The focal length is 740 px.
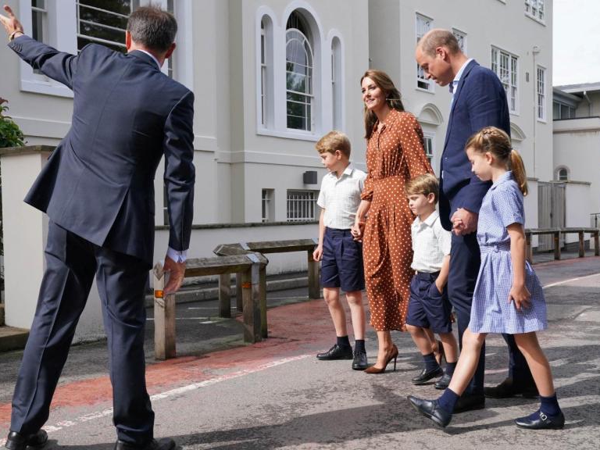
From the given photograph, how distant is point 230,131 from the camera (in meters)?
15.2

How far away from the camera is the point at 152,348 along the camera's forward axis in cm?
692

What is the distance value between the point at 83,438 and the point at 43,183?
4.51 feet

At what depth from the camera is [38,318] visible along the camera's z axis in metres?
3.63

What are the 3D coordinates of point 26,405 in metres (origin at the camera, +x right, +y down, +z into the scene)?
(-1.30, 0.86, 3.54)

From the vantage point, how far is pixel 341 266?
18.7ft

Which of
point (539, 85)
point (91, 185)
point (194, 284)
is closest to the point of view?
point (91, 185)

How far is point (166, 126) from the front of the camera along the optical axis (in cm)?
347

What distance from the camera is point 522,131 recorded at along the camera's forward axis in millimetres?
27661

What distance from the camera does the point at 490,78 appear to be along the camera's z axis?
14.2ft

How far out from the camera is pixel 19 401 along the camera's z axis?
11.7 feet

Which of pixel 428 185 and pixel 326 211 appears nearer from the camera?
pixel 428 185

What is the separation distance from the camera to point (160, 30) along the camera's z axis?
3600 millimetres

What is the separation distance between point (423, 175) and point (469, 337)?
1323 mm

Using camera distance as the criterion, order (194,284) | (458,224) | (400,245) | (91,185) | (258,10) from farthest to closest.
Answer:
(258,10) > (194,284) > (400,245) > (458,224) > (91,185)

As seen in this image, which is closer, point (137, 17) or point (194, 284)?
point (137, 17)

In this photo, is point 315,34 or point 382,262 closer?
point 382,262

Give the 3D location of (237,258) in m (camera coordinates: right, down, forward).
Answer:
(-0.61, 0.32, 7.26)

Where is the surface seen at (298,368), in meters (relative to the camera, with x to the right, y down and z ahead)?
(-0.01, 1.12, 5.79)

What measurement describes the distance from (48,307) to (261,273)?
385cm

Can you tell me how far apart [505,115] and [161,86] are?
207 cm

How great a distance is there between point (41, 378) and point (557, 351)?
436cm

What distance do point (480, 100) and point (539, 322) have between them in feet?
4.36
